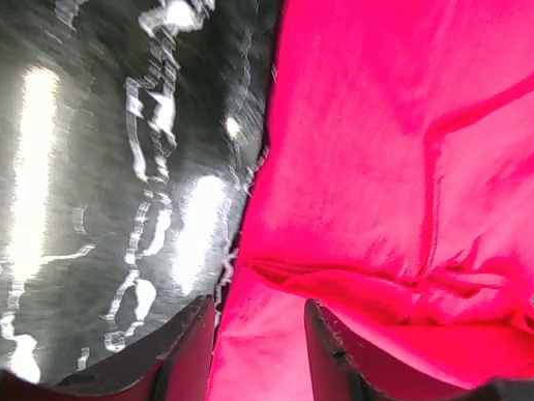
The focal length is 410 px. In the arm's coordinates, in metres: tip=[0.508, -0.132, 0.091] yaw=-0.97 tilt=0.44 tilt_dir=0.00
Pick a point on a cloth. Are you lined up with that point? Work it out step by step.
Cloth: at (424, 192)
Where the gripper would land: (224, 220)
Offset right in the image ~ 0.107 m
Offset up in the image ~ 0.013 m
Image right, in the arm's axes = (cos(yaw), sin(yaw)) = (cos(-0.97), sin(-0.97)) = (0.565, -0.825)
Image up, in the arm's axes = (-sin(yaw), cos(yaw)) = (0.825, 0.565)
Move = offset right * image right + offset up * image up = 0.107 * (0.565, -0.825) + 0.013 * (0.825, 0.565) = (0.071, -0.081) m
Goal = tip + move = (0.508, -0.132) + (0.071, -0.081) = (0.579, -0.213) m
Distance to move = sqrt(0.071**2 + (-0.081)**2) = 0.108 m
Lined up (within 0.02 m)? 0.108 >= 0.02, so no
